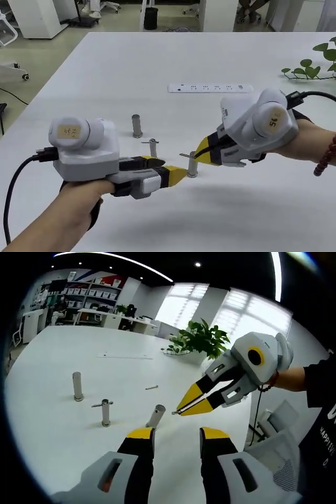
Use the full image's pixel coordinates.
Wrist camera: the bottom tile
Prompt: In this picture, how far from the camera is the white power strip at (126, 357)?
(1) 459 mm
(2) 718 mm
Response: 1

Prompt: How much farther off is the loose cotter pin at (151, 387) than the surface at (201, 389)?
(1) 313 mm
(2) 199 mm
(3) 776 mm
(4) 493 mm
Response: 2

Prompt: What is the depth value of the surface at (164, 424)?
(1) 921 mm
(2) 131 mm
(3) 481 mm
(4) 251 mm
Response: 4

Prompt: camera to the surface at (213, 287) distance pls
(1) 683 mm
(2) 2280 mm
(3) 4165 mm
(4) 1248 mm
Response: 2

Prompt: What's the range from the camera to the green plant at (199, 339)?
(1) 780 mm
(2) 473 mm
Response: 1

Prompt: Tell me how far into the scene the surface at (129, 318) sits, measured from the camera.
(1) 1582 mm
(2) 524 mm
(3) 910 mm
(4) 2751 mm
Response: 4

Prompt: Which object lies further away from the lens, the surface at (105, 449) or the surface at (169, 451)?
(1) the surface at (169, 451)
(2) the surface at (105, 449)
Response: 1

